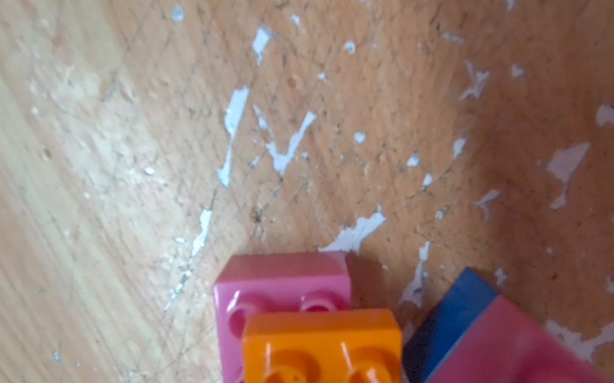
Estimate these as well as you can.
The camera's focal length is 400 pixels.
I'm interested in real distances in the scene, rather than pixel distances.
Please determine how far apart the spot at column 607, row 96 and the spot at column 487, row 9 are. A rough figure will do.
4 centimeters
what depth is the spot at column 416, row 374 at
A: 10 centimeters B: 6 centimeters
A
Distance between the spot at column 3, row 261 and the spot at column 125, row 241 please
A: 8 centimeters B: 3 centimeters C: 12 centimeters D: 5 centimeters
B
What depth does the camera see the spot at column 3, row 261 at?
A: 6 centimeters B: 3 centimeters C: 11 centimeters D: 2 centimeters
C
